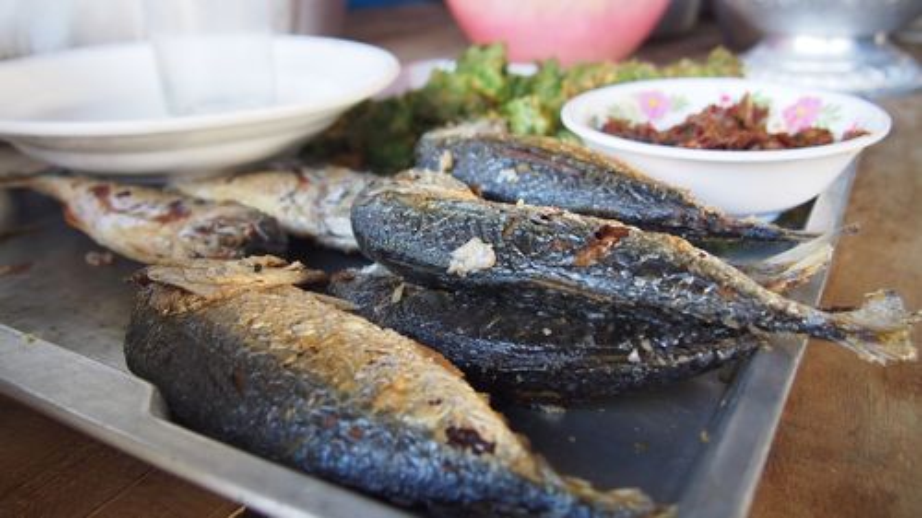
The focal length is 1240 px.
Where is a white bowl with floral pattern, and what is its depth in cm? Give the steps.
Pixel: (731, 166)
Edges: (565, 122), (882, 137)
Span in pixels = sqrt((882 - 565)^2 + (137 - 122)^2) = 317 px
Real span ≈ 11.3 cm
Distance from the camera = focal length * real span / span in pixels = 1240 * 11.3 / 317 = 44.2 cm
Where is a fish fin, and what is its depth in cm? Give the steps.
Pixel: (795, 262)
Edges: (756, 281), (856, 231)
Span in pixels = sqrt((856 - 756)^2 + (281 - 231)^2) = 112 px
Real span ≈ 3.4 cm
Distance from the camera = focal length * real span / span in pixels = 1240 * 3.4 / 112 = 37.6 cm
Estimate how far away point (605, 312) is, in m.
0.36
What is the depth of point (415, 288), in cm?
38.3
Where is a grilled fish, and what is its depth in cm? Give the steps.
Pixel: (591, 266)
Edges: (353, 211), (906, 332)
Span in pixels = sqrt((906 - 353)^2 + (332 - 211)^2) = 566 px
Real span ≈ 16.4 cm
Distance from the camera = focal length * real span / span in pixels = 1240 * 16.4 / 566 = 35.9 cm
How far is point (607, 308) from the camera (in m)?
0.36
